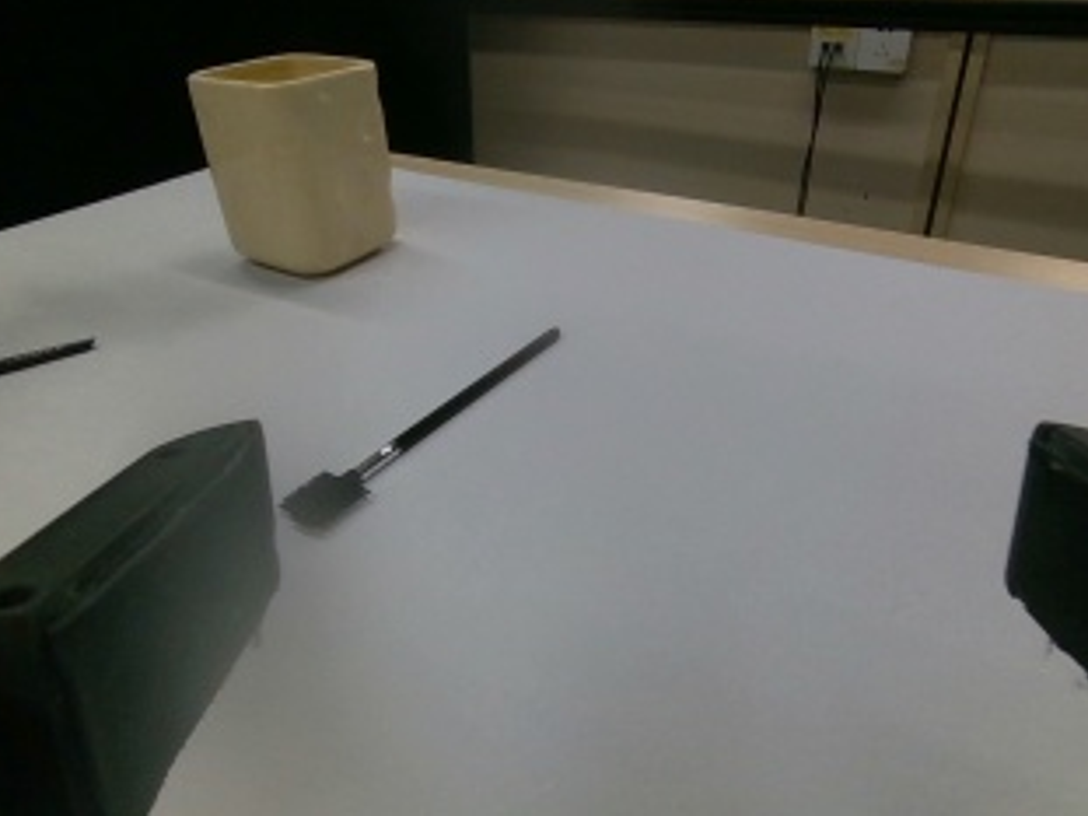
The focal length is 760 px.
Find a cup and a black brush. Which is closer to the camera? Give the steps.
Cup: at (288, 106), depth: about 39.2 cm
Black brush: at (320, 502), depth: about 27.1 cm
Depths: 27.1 < 39.2
Closer to the camera: black brush
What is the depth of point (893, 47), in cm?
130.5
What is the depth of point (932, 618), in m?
0.220
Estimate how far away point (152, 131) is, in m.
0.949
